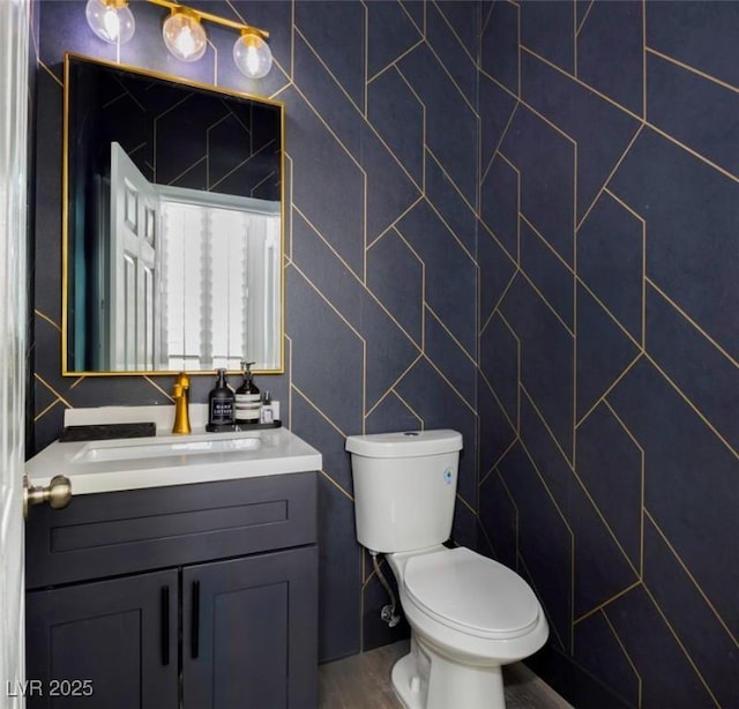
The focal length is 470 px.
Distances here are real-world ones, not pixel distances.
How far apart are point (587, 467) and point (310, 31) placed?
1784 mm

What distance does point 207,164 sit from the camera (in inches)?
62.6

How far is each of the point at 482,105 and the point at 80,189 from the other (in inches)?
61.9

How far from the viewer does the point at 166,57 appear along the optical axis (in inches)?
59.9

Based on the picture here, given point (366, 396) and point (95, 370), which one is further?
point (366, 396)

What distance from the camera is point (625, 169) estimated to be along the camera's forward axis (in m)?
1.38

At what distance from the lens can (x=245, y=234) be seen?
5.37 ft

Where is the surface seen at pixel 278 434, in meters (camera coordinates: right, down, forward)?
(-0.28, 0.25, 1.48)

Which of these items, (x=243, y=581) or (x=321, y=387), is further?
(x=321, y=387)

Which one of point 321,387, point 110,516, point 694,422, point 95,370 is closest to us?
point 110,516

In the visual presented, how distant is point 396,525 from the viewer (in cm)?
165

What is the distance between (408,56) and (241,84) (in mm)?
706

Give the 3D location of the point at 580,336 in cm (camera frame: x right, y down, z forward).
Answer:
(68, -6, 152)

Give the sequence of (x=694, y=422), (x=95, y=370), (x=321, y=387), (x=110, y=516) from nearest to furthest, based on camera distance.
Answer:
(x=110, y=516) < (x=694, y=422) < (x=95, y=370) < (x=321, y=387)

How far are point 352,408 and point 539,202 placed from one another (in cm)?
101

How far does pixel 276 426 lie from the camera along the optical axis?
5.23ft

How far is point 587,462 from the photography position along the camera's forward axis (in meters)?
1.50

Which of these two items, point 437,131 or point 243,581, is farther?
point 437,131

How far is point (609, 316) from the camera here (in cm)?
142

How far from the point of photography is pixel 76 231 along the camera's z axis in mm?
1405

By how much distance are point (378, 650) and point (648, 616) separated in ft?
3.21

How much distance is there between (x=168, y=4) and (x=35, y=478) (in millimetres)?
1440

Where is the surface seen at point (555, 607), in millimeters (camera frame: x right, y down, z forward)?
(631, 858, 1604)
